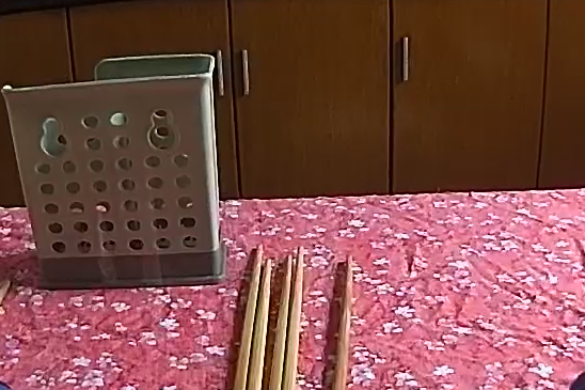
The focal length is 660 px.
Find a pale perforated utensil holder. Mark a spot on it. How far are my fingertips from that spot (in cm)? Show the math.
Where the fingertips would meet: at (300, 370), depth ≈ 12.9 cm
Pale perforated utensil holder: at (121, 153), depth ≈ 40.6 cm
Ahead = object depth - fingertip depth = 40.6 - 12.9 = 27.7 cm
Right of the fingertips ≈ -11.1 cm
Down from the fingertips ≈ -5.9 cm
Straight-line distance = sqrt(ahead^2 + right^2 + down^2) = sqrt(27.7^2 + (-11.1)^2 + (-5.9)^2) = 30.4 cm
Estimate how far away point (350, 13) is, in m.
1.523
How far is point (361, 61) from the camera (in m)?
1.571
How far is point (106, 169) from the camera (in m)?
0.409
